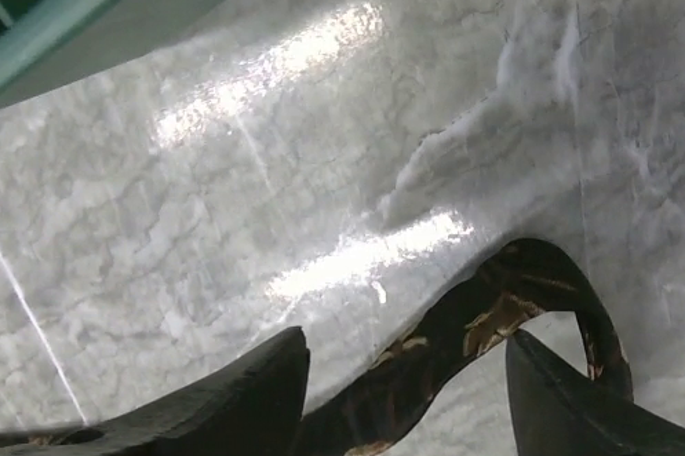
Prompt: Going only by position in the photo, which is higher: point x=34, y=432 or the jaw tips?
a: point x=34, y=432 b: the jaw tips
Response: b

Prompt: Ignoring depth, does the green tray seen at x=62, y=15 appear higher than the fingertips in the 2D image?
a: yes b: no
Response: a

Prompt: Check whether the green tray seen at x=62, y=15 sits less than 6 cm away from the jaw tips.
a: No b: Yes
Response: a

